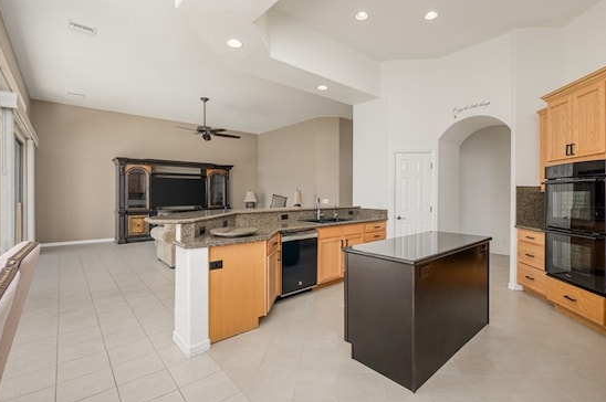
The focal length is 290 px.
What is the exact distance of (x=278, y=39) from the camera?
3453 millimetres

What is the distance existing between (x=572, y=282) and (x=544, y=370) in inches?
50.1

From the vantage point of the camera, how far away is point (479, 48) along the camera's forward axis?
13.2ft

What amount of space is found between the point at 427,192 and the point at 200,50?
4130 millimetres

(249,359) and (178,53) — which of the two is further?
(178,53)

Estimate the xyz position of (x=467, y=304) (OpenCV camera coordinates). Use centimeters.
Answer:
(142, 88, 238)

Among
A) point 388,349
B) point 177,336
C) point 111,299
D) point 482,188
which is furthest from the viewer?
point 482,188

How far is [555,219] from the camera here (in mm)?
2920

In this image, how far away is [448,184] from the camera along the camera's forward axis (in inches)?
183

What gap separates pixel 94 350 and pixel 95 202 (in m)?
6.10

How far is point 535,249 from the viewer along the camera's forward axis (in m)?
3.27

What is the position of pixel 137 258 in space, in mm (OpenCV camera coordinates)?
(-3077, 1087, 5673)

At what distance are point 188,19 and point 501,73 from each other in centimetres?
395

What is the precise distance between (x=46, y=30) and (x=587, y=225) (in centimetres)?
671

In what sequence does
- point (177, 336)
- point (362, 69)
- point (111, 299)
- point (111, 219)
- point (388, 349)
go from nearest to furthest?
point (388, 349), point (177, 336), point (111, 299), point (362, 69), point (111, 219)

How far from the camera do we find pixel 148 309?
3319 mm

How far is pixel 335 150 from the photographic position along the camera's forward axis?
7.67 meters

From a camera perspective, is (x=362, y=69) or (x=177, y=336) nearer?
(x=177, y=336)

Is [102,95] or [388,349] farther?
[102,95]

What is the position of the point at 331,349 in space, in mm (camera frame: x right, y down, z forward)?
(246, 1228, 2386)

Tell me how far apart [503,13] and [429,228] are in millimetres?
3020

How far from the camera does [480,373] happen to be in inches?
78.2

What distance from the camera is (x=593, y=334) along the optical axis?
8.08ft
